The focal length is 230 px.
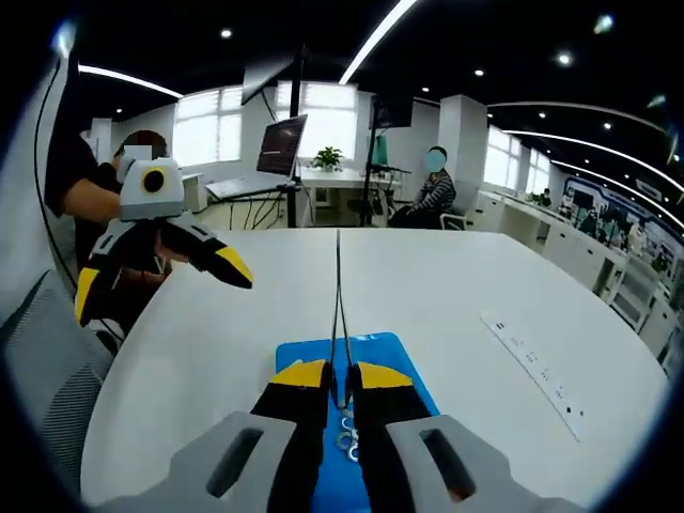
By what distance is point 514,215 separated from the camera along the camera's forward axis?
7.467 feet

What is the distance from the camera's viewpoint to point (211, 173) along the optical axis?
12.075 feet

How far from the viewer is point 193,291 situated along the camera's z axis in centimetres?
33.8

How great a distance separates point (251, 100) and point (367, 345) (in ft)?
15.346

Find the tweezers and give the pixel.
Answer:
[339,298]

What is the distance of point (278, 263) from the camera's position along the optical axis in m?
0.456

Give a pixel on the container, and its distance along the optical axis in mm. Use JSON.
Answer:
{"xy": [399, 358], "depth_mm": 204}

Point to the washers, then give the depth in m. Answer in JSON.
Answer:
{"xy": [348, 436], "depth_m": 0.158}

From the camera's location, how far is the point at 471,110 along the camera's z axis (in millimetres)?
2929

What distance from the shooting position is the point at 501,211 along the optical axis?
2.322 metres

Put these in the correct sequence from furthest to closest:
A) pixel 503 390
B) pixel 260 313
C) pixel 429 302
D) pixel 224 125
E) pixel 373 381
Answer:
1. pixel 224 125
2. pixel 429 302
3. pixel 260 313
4. pixel 503 390
5. pixel 373 381

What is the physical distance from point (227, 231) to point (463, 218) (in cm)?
191.0

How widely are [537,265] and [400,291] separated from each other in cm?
57.0

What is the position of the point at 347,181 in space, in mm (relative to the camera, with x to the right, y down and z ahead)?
(40, -743, 2023)

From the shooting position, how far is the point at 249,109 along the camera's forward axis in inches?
130.03

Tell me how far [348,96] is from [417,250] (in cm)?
423.4

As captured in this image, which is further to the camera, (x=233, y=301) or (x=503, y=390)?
(x=233, y=301)

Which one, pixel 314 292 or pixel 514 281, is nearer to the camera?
pixel 314 292

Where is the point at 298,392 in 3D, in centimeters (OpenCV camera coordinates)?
(-1.7, 5.1, 7.5)

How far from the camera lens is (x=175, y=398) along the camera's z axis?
0.159 m
